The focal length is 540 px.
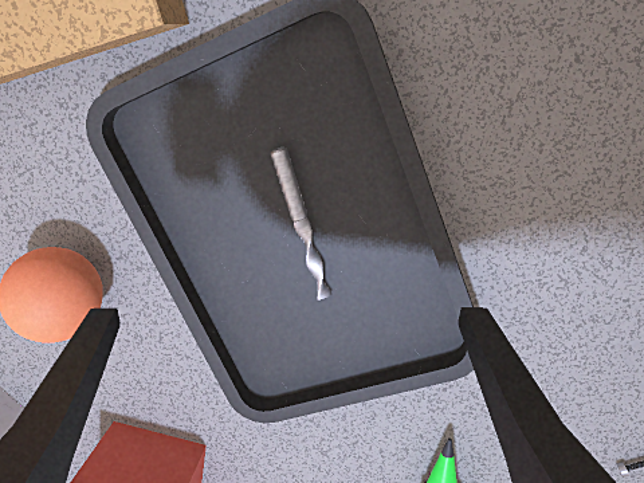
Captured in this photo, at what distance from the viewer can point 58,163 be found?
220mm

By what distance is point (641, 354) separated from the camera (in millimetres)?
218

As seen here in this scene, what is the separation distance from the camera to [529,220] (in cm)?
20.4

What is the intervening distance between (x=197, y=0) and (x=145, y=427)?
0.659ft

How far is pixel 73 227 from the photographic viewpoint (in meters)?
0.23

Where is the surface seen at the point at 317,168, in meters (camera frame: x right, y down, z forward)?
(-0.002, -0.028, 0.203)

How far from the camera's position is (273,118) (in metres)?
0.20

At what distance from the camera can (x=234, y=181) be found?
0.21 meters

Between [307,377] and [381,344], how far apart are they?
0.123ft

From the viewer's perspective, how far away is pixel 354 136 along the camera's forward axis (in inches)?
7.76

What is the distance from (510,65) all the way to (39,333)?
0.20m

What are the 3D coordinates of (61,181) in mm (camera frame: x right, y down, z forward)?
(-110, -25, 223)

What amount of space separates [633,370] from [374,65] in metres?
0.16

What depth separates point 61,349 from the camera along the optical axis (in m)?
0.26

